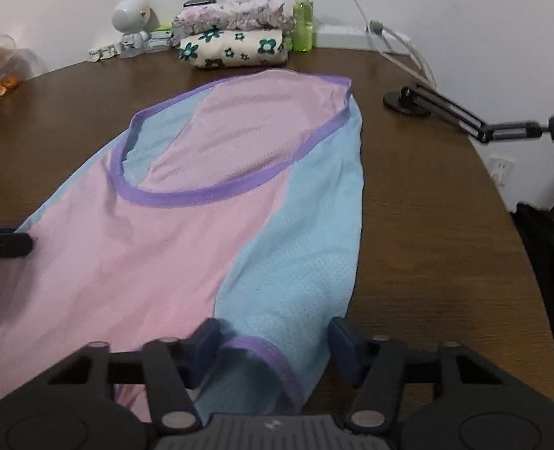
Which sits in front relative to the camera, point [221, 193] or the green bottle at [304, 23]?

Point [221, 193] is in front.

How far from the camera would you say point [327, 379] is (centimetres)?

Roughly 13.2 cm from the viewpoint.

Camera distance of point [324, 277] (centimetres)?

That's 15.9 cm.

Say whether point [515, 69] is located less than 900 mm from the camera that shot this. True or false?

true

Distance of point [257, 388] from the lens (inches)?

Its depth is about 4.7 in.

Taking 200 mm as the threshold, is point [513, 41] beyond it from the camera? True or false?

true

